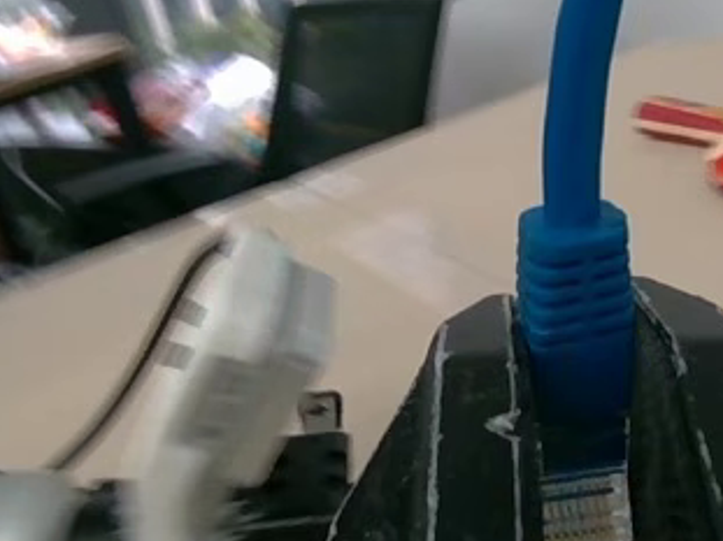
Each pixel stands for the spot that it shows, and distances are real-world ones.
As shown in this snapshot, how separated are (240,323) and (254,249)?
0.95 inches

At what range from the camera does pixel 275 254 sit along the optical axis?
0.722ft

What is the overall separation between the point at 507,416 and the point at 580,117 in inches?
1.04

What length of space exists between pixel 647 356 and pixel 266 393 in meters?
0.134

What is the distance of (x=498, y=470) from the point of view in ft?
0.212

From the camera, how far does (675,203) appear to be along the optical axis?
0.506 meters

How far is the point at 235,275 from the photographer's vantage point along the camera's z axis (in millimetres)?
210

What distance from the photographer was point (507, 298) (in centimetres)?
9.0

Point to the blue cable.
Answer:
[589,80]

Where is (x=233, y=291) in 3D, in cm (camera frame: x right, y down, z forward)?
(-2.7, 0.4, 20.6)

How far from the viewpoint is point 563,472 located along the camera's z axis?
0.088 metres

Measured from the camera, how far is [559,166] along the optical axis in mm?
79

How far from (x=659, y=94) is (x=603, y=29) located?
662 millimetres

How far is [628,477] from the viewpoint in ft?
0.279

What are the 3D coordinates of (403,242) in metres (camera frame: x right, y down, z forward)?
(0.027, -0.017, 0.564)
